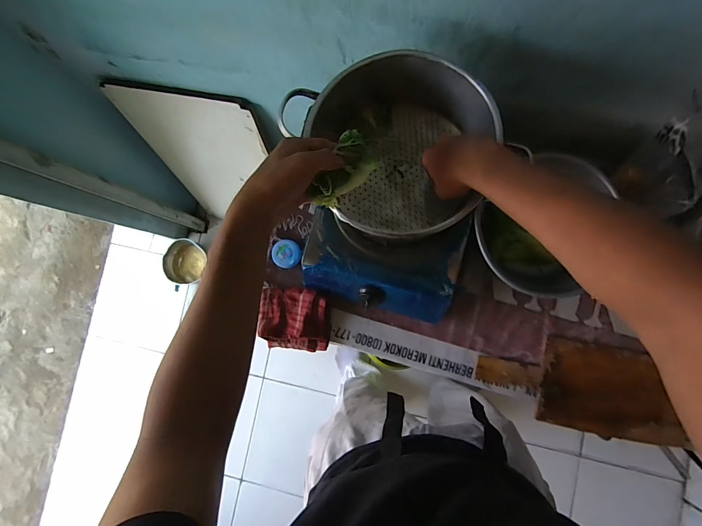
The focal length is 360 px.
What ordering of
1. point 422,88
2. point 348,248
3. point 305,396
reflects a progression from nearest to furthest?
1. point 422,88
2. point 348,248
3. point 305,396

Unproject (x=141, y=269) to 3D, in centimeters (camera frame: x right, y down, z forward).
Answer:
(-97.2, 2.8, 164.8)

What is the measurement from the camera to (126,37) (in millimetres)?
688

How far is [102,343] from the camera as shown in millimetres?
1550

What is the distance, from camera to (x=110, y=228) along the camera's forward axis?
57.99 inches

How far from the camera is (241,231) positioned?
1.117 ft

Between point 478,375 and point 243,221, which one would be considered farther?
point 478,375

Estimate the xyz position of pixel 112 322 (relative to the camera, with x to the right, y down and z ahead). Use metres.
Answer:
(-1.059, 0.263, 1.576)

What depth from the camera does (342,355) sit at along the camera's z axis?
52.19 inches

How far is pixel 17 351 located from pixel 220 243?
5.957ft

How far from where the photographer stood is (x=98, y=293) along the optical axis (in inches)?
58.11

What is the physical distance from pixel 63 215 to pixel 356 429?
160.5 centimetres

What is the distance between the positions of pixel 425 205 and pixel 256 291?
307 mm

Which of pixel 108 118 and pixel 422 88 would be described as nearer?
pixel 422 88

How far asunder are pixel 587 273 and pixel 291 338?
1.738ft

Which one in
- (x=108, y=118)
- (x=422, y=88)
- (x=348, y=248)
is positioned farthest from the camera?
(x=108, y=118)

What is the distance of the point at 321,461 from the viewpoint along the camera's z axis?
0.588m

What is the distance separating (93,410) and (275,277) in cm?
144.2

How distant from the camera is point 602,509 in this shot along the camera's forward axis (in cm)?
114.2

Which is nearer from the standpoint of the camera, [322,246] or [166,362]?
[166,362]

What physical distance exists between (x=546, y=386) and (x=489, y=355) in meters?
0.116

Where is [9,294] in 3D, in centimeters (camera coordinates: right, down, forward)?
(-148.1, 13.5, 154.3)

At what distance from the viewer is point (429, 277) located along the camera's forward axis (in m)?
0.614
